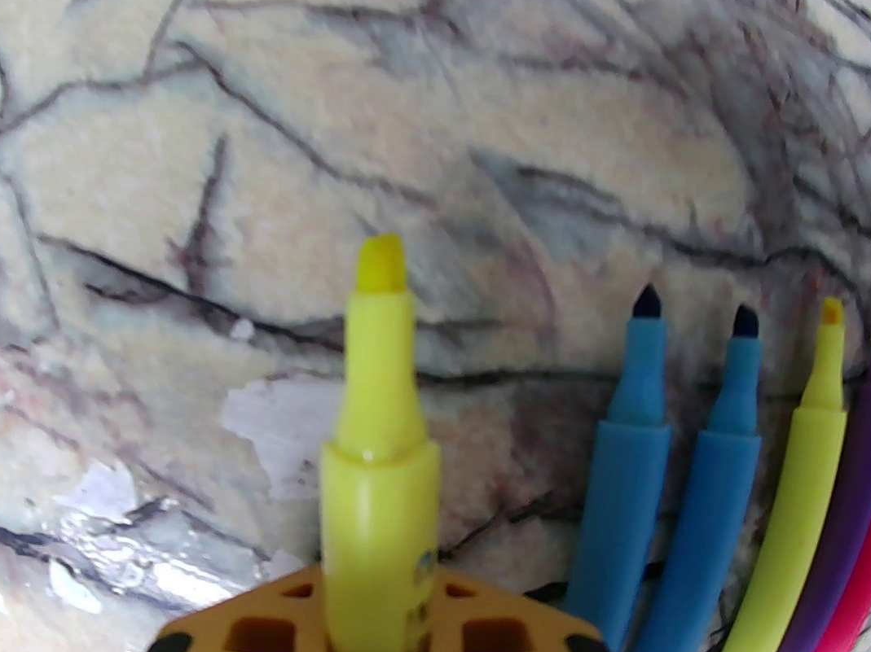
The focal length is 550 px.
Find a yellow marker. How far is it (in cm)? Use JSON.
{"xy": [380, 464], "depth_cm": 6.4}
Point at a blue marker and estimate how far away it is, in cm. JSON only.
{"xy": [631, 455], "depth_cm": 8.6}
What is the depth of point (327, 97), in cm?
10.6
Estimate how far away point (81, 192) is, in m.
0.104
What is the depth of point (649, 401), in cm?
8.8
